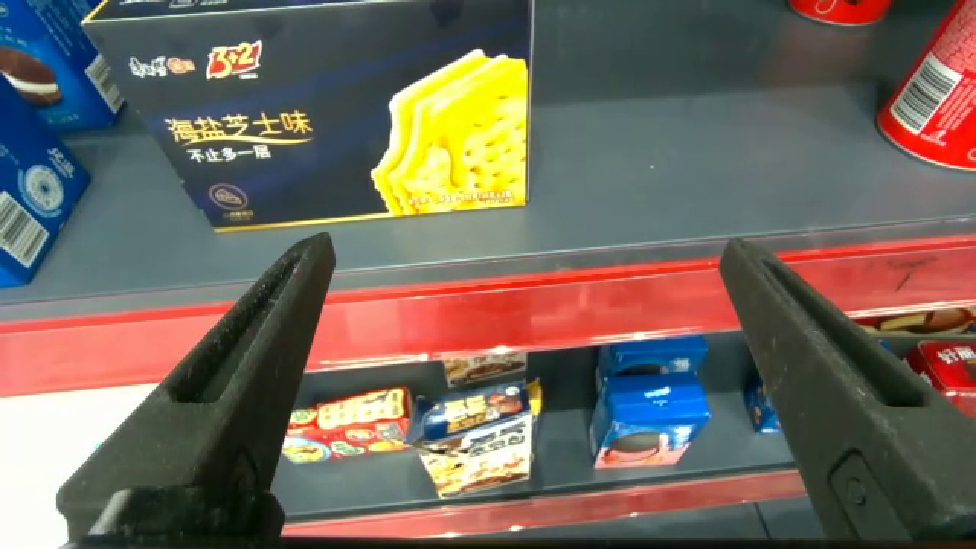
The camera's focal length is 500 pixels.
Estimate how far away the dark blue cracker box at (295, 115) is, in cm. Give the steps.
Actual span ≈ 15.7 cm
Endpoints: (142, 115), (528, 115)
Span in pixels = 528 - 142 = 386 px
Distance from the camera = focal length · actual span / span in pixels = 500 · 15.7 / 386 = 20.3 cm
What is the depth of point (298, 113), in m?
0.20
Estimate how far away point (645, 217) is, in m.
0.25
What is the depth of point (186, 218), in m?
0.25
